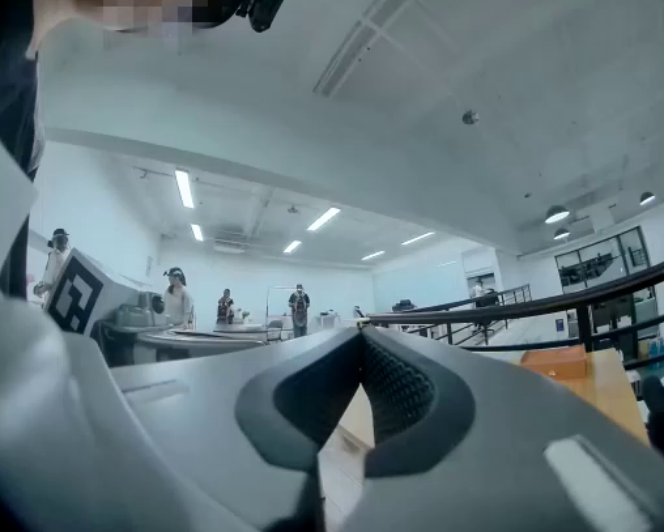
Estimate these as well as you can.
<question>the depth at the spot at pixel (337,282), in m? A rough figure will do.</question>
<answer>6.6 m</answer>
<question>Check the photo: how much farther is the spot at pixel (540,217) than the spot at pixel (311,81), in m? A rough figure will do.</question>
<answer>1.8 m</answer>
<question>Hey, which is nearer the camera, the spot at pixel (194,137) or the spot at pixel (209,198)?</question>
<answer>the spot at pixel (194,137)</answer>
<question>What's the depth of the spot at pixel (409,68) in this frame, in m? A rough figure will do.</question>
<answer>1.5 m</answer>
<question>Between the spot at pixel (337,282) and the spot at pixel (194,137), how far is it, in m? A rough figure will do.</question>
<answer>5.7 m</answer>
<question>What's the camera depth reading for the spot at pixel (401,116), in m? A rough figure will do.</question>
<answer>2.1 m</answer>
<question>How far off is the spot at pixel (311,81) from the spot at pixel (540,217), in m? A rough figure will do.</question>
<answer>6.4 m</answer>
